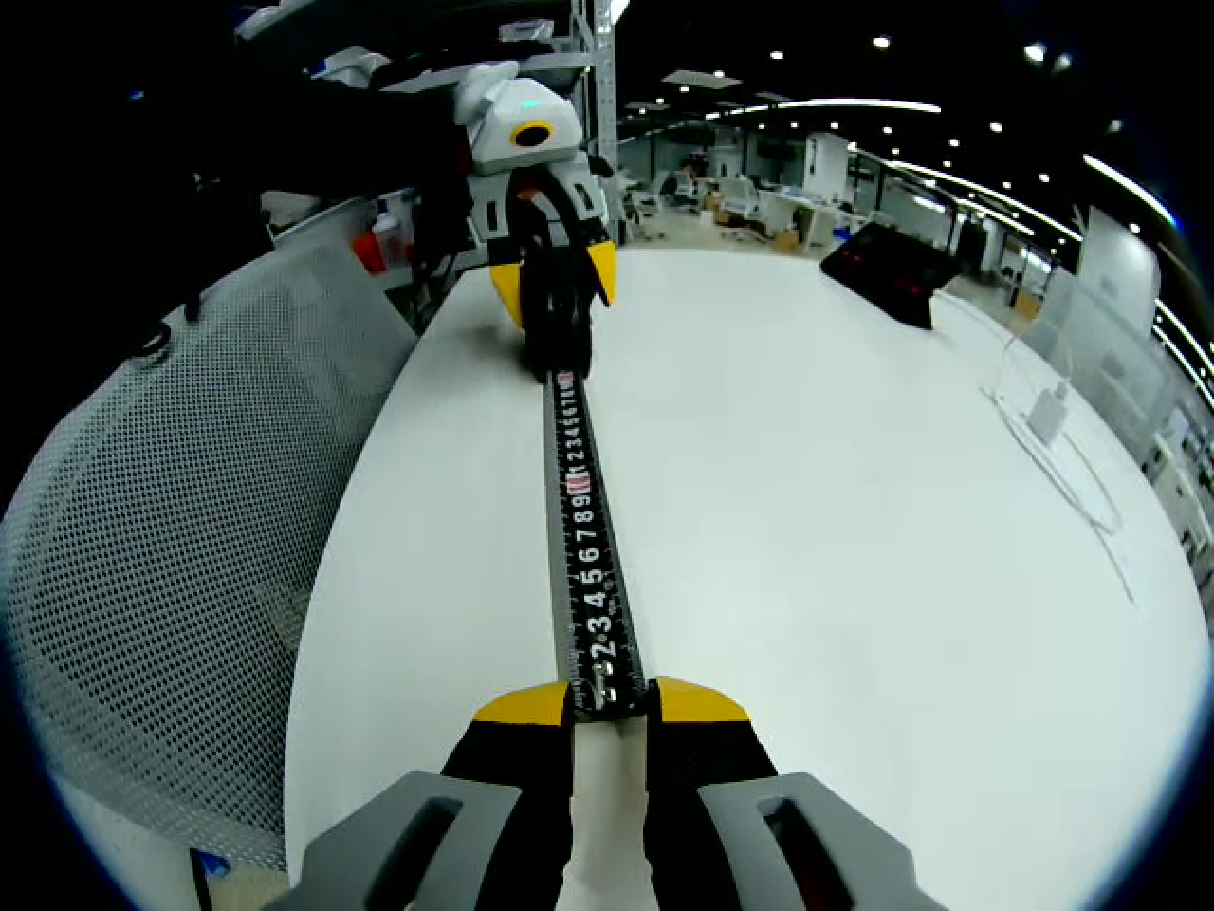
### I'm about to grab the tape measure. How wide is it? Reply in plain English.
Width-wise, the tape measure comes in at 2.7 cm.

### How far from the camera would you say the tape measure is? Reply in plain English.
In camera coordinates, the tape measure has a depth of 14.1 cm.

